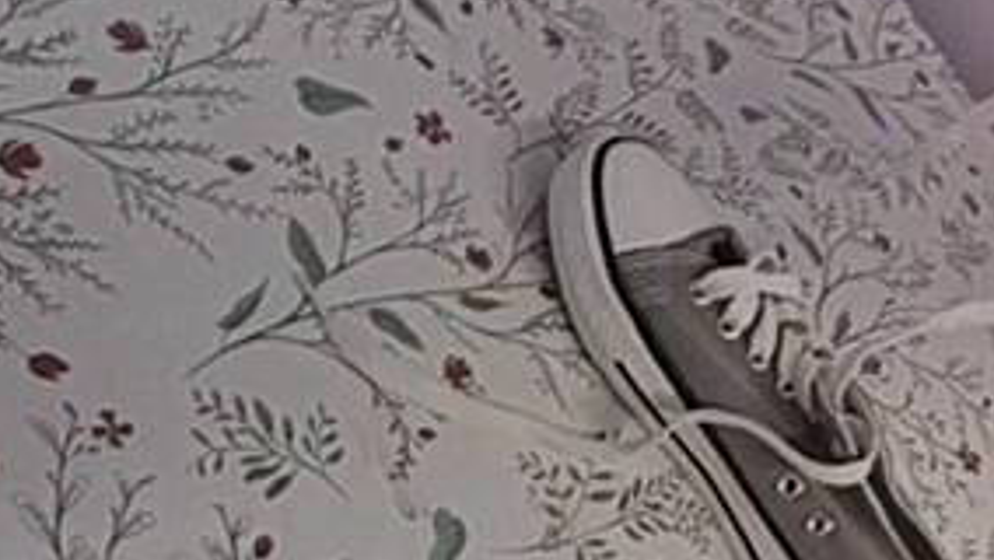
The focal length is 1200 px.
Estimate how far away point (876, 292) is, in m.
0.572
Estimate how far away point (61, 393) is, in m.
0.337
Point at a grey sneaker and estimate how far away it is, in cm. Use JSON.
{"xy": [694, 323], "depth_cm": 42.3}
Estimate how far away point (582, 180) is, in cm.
44.8
